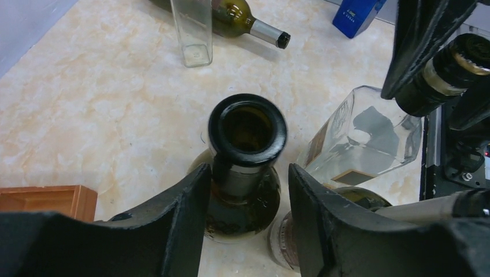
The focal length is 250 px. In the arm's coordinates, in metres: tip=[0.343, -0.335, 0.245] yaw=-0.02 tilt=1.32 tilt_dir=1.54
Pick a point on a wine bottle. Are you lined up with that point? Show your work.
Wine bottle: pixel (248, 130)
Going straight down, the gripper lands at: (249, 170)
Offset right in the image ≈ -0.003 m
Offset up in the image ≈ 0.002 m
Image right, in the arm's axes = (cos(yaw), sin(yaw)) = (cos(-0.02), sin(-0.02)) = (1.000, -0.020)
Image up, in the arm's axes = (-sin(yaw), cos(yaw)) = (0.020, 1.000)
Move = offset right × image right + offset up × image up = -0.003 × (1.000, -0.020) + 0.002 × (0.020, 1.000) = (-0.003, 0.002) m
Goal = tip + move = (0.343, -0.335) + (-0.003, 0.002) = (0.340, -0.333) m
Length of the move = √((-0.003)² + 0.002²) = 0.004 m
Lined up (within 0.02 m)? 0.004 < 0.02, so yes
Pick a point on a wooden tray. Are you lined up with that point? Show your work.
Wooden tray: pixel (40, 198)
Going straight down, the gripper lands at: (249, 170)
Offset right in the image ≈ -0.266 m
Offset up in the image ≈ 0.022 m (measured parallel to the ground, though from here the point appears below the landing spot)
Image right, in the arm's axes = (cos(yaw), sin(yaw)) = (cos(-0.02), sin(-0.02)) = (1.000, -0.020)
Image up, in the arm's axes = (-sin(yaw), cos(yaw)) = (0.020, 1.000)
Move = offset right × image right + offset up × image up = -0.266 × (1.000, -0.020) + 0.022 × (0.020, 1.000) = (-0.266, 0.027) m
Goal = tip + move = (0.343, -0.335) + (-0.266, 0.027) = (0.077, -0.308) m
Length of the move = √((-0.266)² + 0.027²) = 0.267 m
Lined up (within 0.02 m)? 0.267 ≥ 0.02, so no
